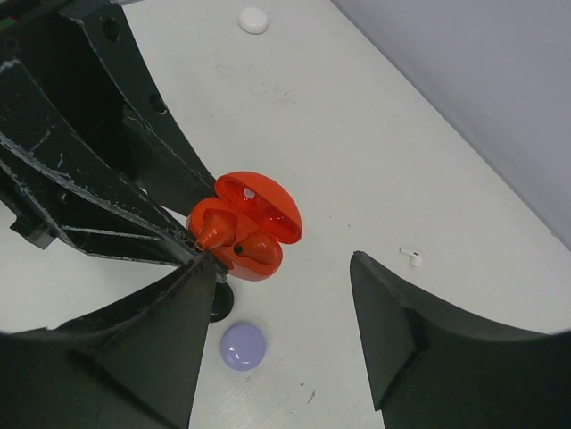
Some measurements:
What's the distance from my viewpoint to the surface at <386, 399> in metres?
=> 0.098
The surface at <299, 62> further away than the surface at <450, 349>?
=> Yes
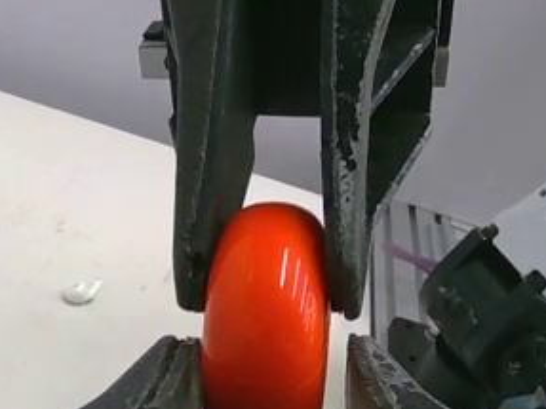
What's the distance from my viewpoint to the surface at <141, 107> in metres?
=> 0.776
The surface at <44, 65> further away than the surface at <219, 368>?
=> Yes
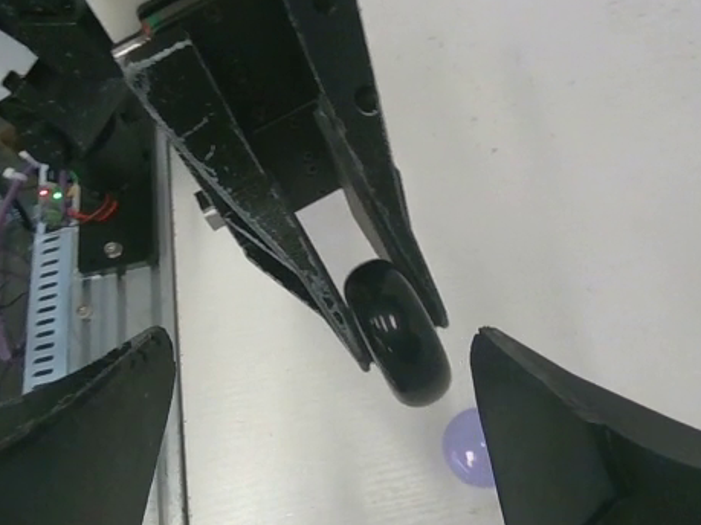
What's the distance from my viewpoint to the surface at <89, 161> in metres?
=> 0.461
The surface at <541, 518> further away than the surface at <242, 151>?
=> No
